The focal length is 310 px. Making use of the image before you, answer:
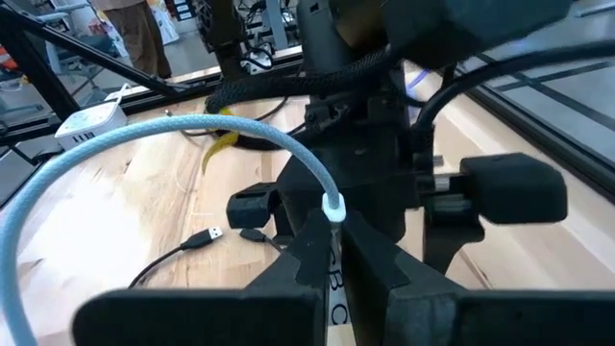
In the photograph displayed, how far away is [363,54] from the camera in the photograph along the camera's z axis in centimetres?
15.4

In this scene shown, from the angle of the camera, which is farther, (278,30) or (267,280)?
(278,30)

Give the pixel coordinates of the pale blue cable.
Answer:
(146, 128)

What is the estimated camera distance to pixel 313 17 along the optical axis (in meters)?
0.173

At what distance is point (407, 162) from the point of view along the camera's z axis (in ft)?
0.417

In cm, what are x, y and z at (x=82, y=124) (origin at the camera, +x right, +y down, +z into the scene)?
(-42.2, -8.8, 58.4)

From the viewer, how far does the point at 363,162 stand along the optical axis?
0.131m

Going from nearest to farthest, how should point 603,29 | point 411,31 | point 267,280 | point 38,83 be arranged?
1. point 267,280
2. point 411,31
3. point 38,83
4. point 603,29

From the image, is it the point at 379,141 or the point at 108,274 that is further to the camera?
the point at 108,274

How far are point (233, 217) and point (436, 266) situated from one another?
0.435 feet

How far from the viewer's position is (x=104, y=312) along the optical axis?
1.33 inches

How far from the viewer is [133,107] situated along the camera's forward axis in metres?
0.668

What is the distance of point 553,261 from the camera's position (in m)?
0.247

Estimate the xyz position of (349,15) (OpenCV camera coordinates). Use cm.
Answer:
(2.0, -7.2, 14.3)

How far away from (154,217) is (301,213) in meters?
0.321

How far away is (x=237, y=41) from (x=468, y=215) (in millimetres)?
571

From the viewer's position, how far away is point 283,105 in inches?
22.21

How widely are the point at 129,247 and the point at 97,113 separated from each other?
0.389 metres
